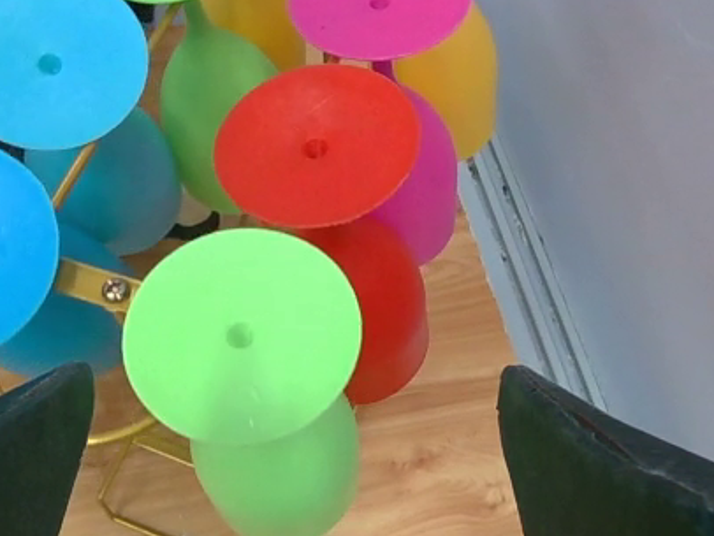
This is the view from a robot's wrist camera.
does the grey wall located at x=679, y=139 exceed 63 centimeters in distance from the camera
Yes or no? no
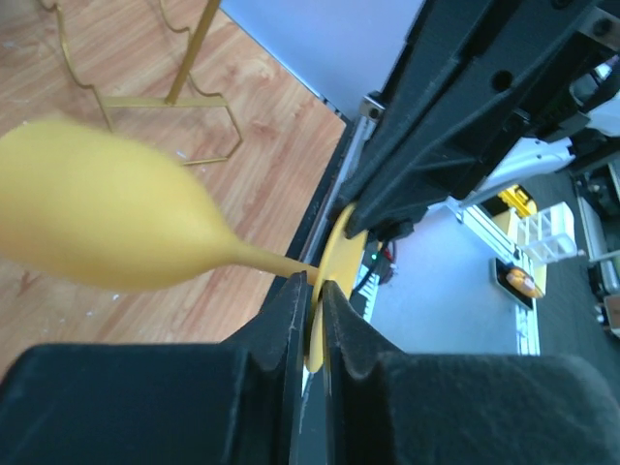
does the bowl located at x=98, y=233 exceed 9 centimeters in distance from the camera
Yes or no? yes
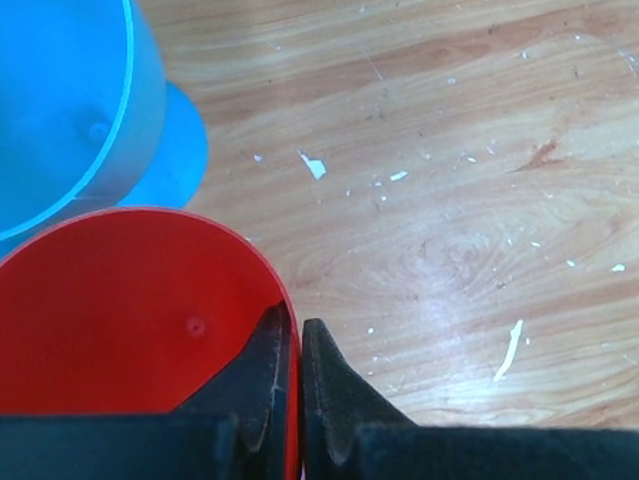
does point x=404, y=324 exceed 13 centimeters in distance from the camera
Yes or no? yes
